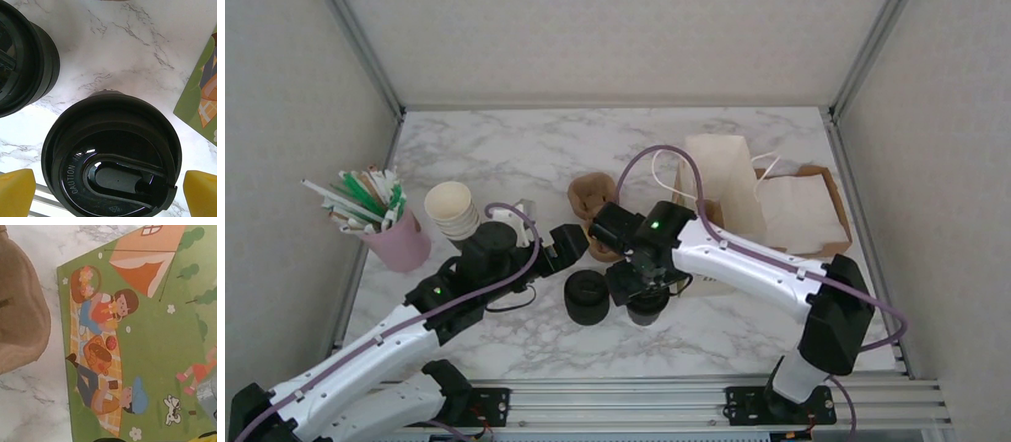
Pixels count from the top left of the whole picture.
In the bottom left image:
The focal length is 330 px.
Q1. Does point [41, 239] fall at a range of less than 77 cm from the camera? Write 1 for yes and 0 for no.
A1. 1

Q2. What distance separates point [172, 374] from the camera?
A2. Around 31 cm

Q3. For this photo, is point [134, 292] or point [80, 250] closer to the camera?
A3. Point [134, 292]

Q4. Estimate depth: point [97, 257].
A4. Around 37 cm

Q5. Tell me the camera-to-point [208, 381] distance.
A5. Around 16 cm

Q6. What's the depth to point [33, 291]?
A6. Around 28 cm

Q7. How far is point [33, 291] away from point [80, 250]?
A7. Around 19 cm

